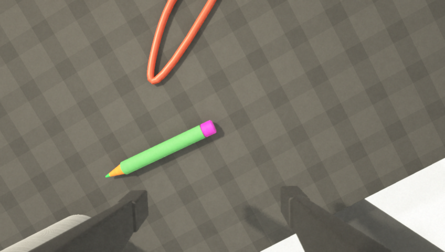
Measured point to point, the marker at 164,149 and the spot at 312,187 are 5.8 inches apart.
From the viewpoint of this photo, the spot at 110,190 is 8.5 inches away.
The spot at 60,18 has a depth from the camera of 8.0 inches.
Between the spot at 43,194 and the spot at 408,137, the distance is 14.3 inches.
